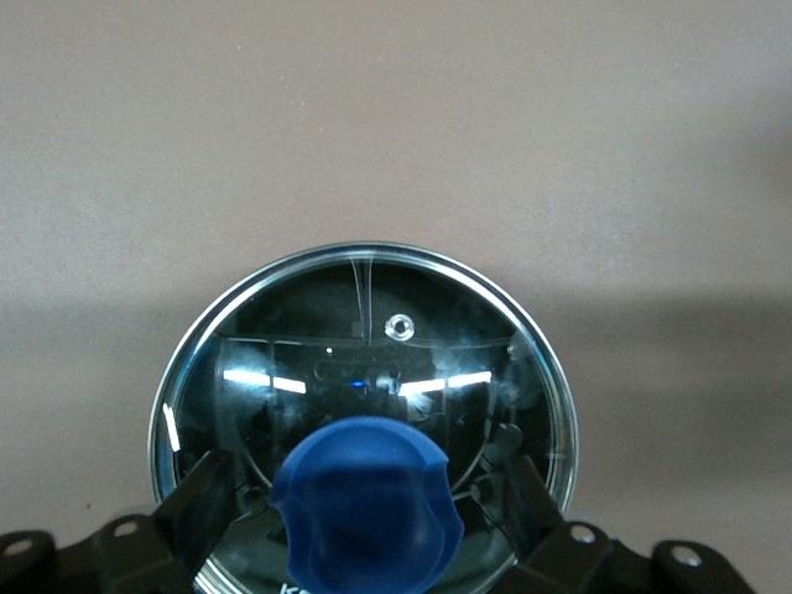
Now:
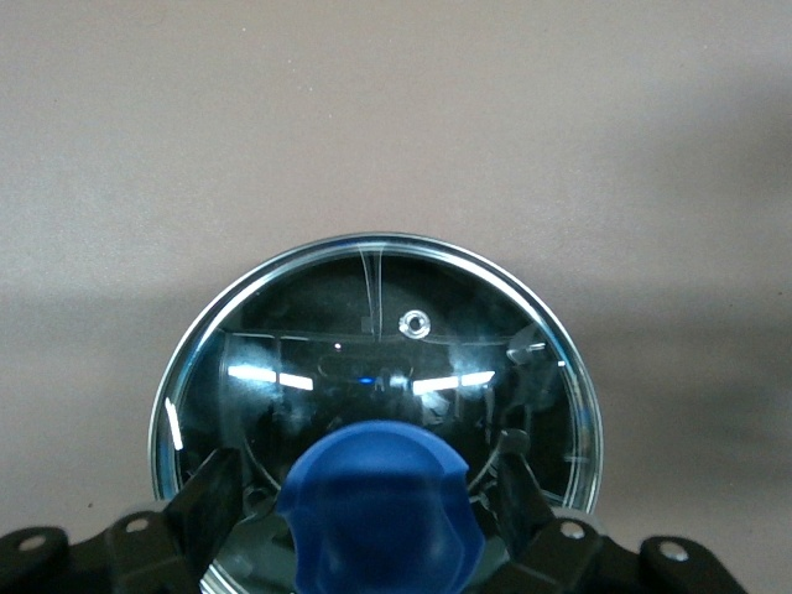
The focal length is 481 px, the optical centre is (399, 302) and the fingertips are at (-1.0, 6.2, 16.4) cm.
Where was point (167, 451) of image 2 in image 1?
[166, 451]
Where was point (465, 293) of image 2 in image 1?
[449, 298]
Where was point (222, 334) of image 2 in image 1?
[217, 339]
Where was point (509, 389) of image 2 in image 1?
[490, 389]
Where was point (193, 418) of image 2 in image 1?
[191, 418]
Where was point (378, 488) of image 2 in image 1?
[365, 479]
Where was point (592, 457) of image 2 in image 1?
[568, 453]
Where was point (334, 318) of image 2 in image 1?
[325, 323]
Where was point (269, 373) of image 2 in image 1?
[263, 376]
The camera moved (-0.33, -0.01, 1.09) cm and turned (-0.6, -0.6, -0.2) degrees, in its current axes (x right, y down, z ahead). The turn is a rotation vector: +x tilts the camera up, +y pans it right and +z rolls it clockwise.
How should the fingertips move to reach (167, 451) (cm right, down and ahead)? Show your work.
In image 1: (166, 451)
Lens distortion: small
Without the rotation = (166, 451) rotated by (0.6, 0.6, 0.2) degrees = (172, 444)
Disparity in y = 444 - 451 = -7 px, too small to triangulate
Depth by eye ≈ 17.7 cm
Right of the camera = (x - centre x) * depth / focal length = (167 - 399) * 17.7 / 481 = -8.5 cm
Down from the camera = (y - centre y) * depth / focal length = (451 - 302) * 17.7 / 481 = 5.5 cm
From the fingertips = (right, down, depth) - fingertips = (-8.5, 5.5, 17.7) - (-1.0, 6.2, 16.4) = (-7.5, -0.7, 1.3) cm
Between the fingers? no
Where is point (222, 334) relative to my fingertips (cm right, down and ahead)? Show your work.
In image 1: (217, 339)
Lens distortion: small
Without the rotation = (217, 339) rotated by (0.6, 0.6, 0.2) degrees = (223, 333)
Disparity in x = 223 - 222 = 1 px, too small to triangulate
Depth by eye ≈ 17.9 cm
Right of the camera = (x - centre x) * depth / focal length = (222 - 399) * 17.9 / 481 = -6.6 cm
Down from the camera = (y - centre y) * depth / focal length = (334 - 302) * 17.9 / 481 = 1.2 cm
From the fingertips = (right, down, depth) - fingertips = (-6.6, 1.2, 17.9) - (-1.0, 6.2, 16.4) = (-5.6, -5.0, 1.5) cm
Between the fingers? no
